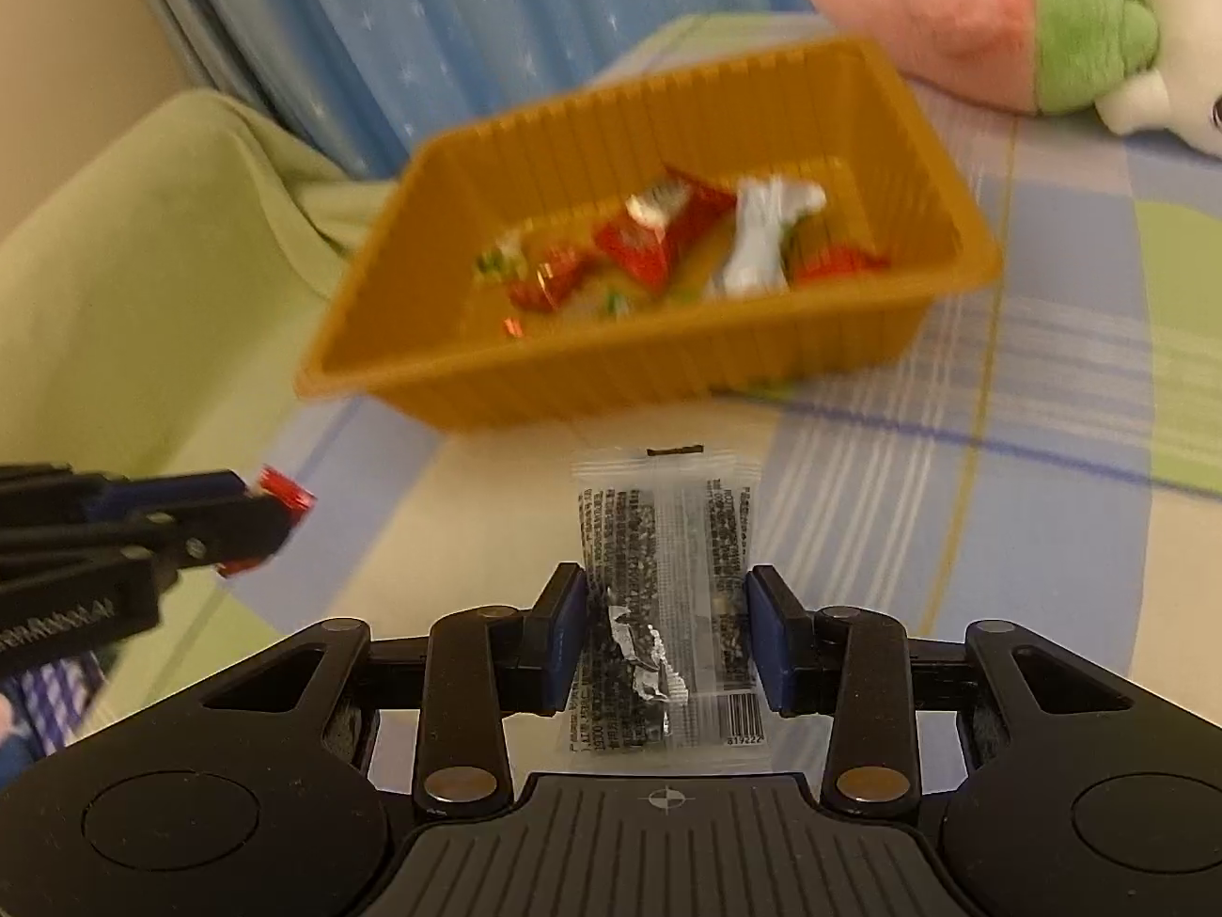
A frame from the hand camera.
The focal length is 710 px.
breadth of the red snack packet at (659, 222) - 37 mm.
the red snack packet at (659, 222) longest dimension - 59 mm.
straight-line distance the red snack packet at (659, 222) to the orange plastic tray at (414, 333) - 131 mm.
